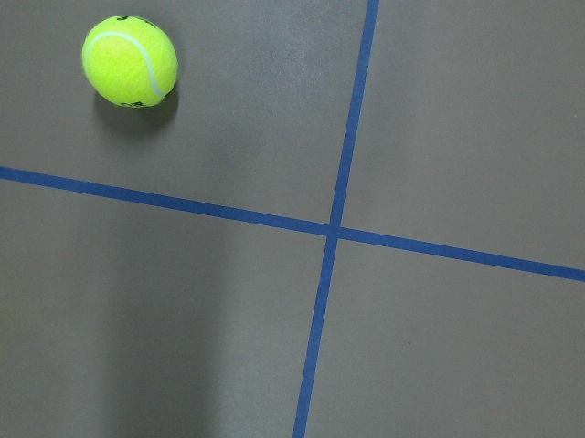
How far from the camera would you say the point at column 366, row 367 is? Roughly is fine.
37 cm
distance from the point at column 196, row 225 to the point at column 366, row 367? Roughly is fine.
19 cm
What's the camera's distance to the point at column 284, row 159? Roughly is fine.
37 cm
